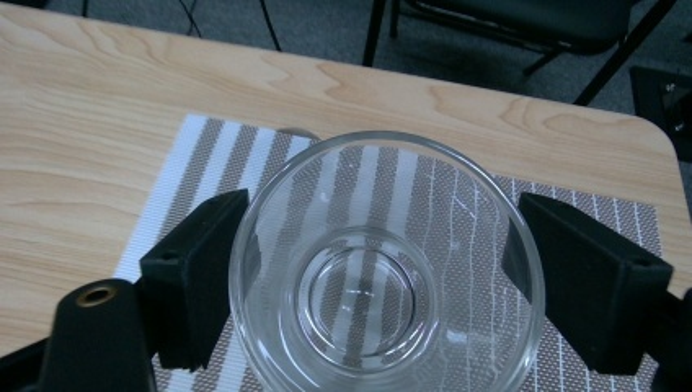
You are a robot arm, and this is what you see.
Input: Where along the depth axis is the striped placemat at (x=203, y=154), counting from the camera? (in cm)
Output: about 21.9 cm
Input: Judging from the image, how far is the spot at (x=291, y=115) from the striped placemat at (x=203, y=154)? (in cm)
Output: about 6.1 cm
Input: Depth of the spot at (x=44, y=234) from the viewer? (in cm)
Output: about 19.5 cm
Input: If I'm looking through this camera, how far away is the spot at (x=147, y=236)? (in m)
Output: about 0.197 m
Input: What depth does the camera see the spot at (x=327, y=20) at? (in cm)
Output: about 103.3 cm
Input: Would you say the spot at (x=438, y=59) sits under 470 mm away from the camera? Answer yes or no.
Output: no
